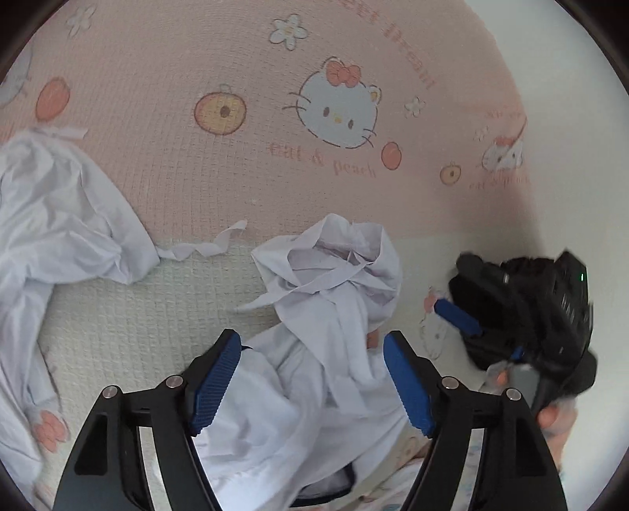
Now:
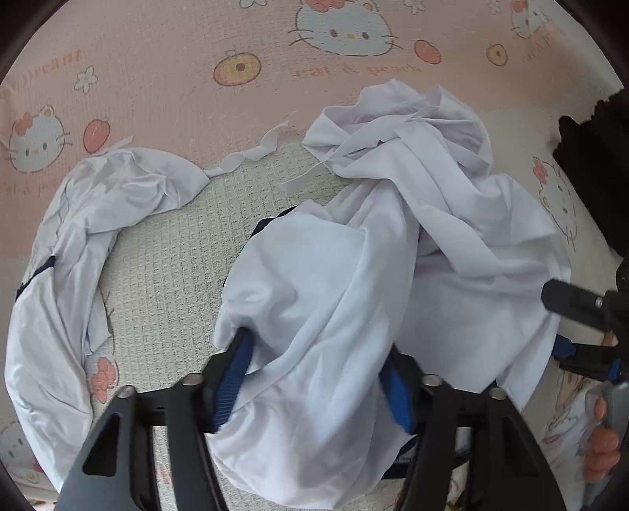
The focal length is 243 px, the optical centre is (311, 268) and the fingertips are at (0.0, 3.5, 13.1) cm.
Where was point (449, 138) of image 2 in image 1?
[368, 292]
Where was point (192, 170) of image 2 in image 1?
[145, 243]
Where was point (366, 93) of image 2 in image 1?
[326, 221]
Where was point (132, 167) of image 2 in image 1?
[79, 195]
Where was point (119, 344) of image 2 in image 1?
[66, 405]
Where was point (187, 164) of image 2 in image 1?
[140, 230]
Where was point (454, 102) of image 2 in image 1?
[387, 259]
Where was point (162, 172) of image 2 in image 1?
[113, 232]
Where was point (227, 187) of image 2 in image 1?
[176, 277]
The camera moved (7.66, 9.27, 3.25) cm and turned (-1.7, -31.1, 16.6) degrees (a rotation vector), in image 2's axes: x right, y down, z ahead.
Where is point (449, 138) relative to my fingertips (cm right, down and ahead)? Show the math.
In image 1: (368, 292)
Lens distortion: too large to triangulate
Depth ≈ 15.8 cm
Right of the camera ≈ 11.6 cm
Down from the camera ≈ -10.9 cm
From the fingertips = (right, down, depth) − fingertips = (11.6, -10.9, 15.8) − (0.0, 3.5, 13.1) = (11.6, -14.4, 2.7) cm
Between the fingers? no
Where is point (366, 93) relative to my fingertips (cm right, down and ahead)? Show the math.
In image 1: (326, 221)
Lens distortion: too large to triangulate
Depth ≈ 18.6 cm
Right of the camera ≈ 5.3 cm
Down from the camera ≈ -17.0 cm
From the fingertips = (right, down, depth) − fingertips = (5.3, -17.0, 18.6) − (0.0, 3.5, 13.1) = (5.3, -20.5, 5.5) cm
Between the fingers? no
